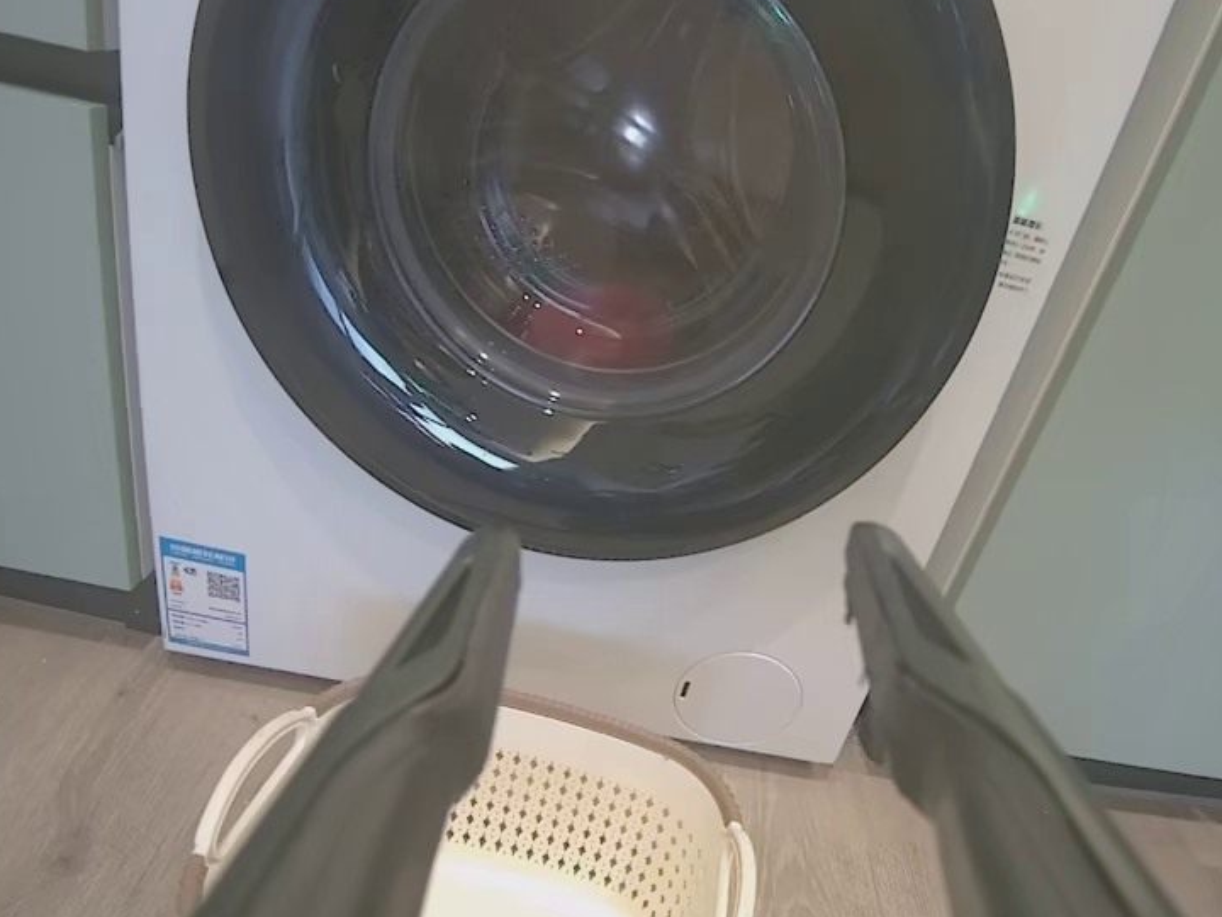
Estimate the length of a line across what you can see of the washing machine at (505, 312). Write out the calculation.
Physical size ≈ 61.8 cm
Edges: (129, 312), (1037, 312)
Apparent size = 1037 - 129 = 908 px
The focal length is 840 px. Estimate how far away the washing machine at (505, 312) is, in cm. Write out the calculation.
Depth = focal length × physical size / apparent size = 840 × 61.8 / 908 = 57.2 cm
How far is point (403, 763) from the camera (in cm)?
7.8
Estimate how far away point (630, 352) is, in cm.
59.4
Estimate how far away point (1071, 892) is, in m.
0.06
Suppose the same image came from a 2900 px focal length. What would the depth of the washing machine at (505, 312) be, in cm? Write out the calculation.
Depth = focal length × physical size / apparent size = 2900 × 61.8 / 908 = 197.4 cm
